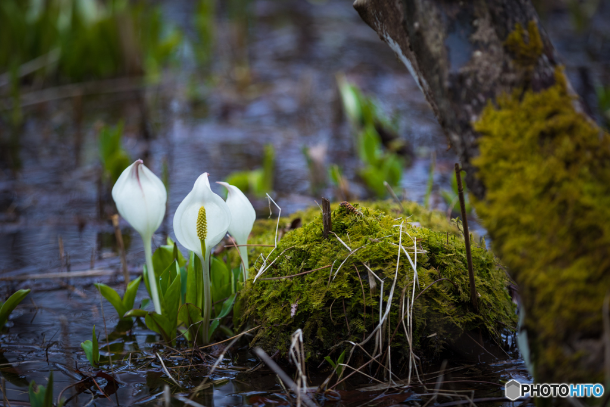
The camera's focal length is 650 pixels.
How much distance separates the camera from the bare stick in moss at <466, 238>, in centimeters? Approx. 84.1 cm
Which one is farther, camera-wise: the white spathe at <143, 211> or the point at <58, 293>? The point at <58, 293>
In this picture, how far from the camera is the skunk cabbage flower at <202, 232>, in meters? Approx. 0.875 m
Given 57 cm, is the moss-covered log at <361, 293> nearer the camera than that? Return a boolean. False
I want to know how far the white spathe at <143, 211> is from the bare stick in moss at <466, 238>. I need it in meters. Approx. 0.465 m
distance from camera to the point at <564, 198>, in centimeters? Approx. 71.9 cm
